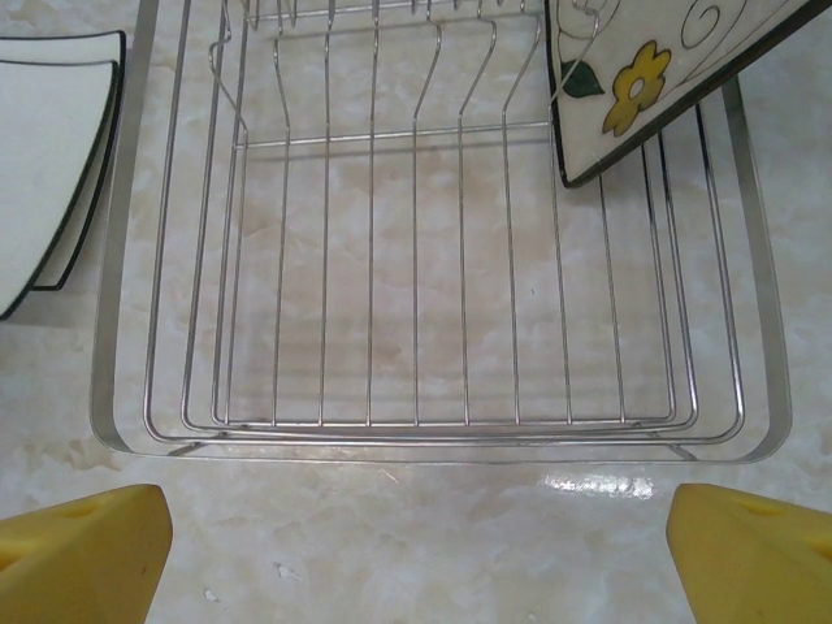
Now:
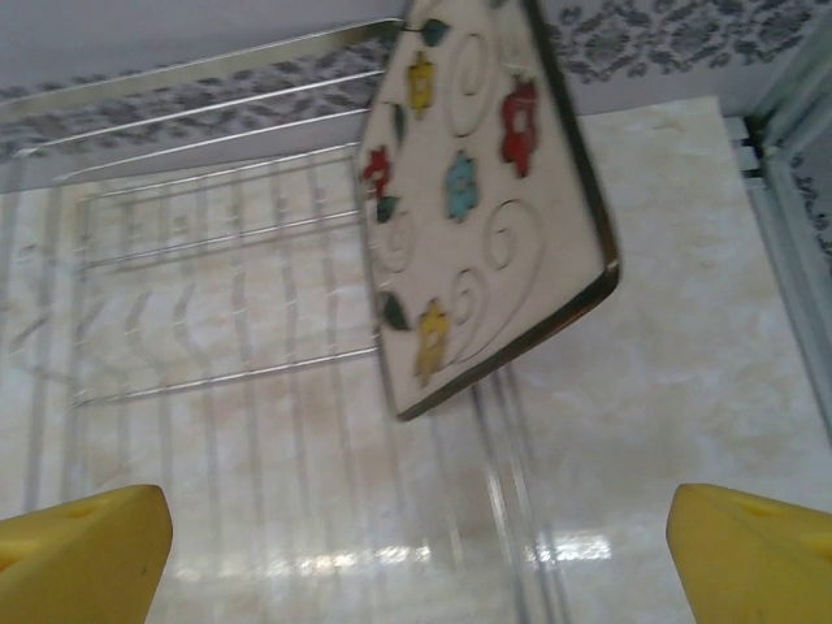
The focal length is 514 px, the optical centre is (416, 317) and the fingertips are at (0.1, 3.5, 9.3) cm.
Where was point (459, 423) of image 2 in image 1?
[619, 215]
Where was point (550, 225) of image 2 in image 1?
out of view
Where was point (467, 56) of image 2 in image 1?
out of view
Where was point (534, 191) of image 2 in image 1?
out of view
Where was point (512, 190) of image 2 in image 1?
out of view
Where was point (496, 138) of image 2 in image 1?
out of view
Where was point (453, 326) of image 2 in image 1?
[676, 58]
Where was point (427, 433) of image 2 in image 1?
[583, 221]
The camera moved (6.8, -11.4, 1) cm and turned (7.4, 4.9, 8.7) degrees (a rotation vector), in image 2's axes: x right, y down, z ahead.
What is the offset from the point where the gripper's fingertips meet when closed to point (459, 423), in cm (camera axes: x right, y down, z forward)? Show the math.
In image 1: (619, 215)
Lens distortion: small
With the camera's turn undone = (619, 215) rotated by (-7.4, -4.9, -8.7) degrees = (555, 260)
Parallax in y = 260 − 423 = -163 px
Pixels from centre = 260 − 317 = -57 px
Depth = (focal length × move down − pixels from centre × move ahead) / parallax = (514 × (-11.4) − (-57) × 1) / (-163) = (-5859.6 − (-57)) / (-163) = -5802.6 / (-163) = 35.6 cm
Right of the camera = (x − centre x) × depth / focal length = (459 − 416) × 35.6 / 514 = 3.0 cm
Down from the camera = (y − centre y) × depth / focal length = (423 − 317) × 35.6 / 514 = 7.3 cm
From the fingertips = (right, down, depth) − fingertips = (3.0, 7.3, 35.6) − (0.1, 3.5, 9.3) = (2.9, 3.8, 26.3) cm
Between the fingers? no
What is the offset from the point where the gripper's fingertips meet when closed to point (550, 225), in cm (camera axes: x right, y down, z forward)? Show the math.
In image 1: out of view, so can't triangulate
Depth ≈ 18.1 cm
Right of the camera = (x − centre x) × depth / focal length = (550 − 416) × 18.1 / 514 = 4.7 cm
Down from the camera = (y − centre y) × depth / focal length = (225 − 317) × 18.1 / 514 = -3.2 cm
From the fingertips = (right, down, depth) − fingertips = (4.7, -3.2, 18.1) − (0.1, 3.5, 9.3) = (4.6, -6.7, 8.8) cm
Between the fingers? no
